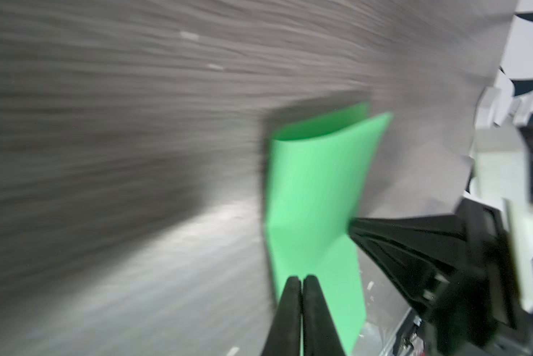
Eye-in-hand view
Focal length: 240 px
wrist-cam TCP alignment to the green sheet located at (322, 149) - 1.5cm right and 2.5cm up
depth to the green sheet located at (322, 149) - 14.5cm
